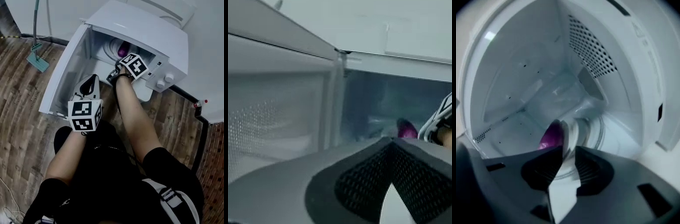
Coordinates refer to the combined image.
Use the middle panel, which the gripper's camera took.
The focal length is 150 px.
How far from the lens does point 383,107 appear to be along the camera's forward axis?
1.674 ft

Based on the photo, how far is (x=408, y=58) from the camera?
22.7 centimetres

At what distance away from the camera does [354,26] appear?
561 mm

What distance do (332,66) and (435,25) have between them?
0.504m

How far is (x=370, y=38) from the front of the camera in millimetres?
547

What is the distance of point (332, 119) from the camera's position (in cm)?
30.5

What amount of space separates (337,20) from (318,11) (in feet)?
0.364

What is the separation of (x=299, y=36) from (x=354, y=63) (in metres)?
0.152

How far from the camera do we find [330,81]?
250 millimetres

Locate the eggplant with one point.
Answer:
(408,128)

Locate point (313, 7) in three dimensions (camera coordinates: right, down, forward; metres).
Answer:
(-0.149, -0.460, 0.606)

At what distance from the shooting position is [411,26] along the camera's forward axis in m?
0.481

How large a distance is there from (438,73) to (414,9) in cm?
44.2

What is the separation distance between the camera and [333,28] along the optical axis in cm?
59.2

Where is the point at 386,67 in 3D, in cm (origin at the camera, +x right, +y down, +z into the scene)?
(7.7, -7.4, 24.4)
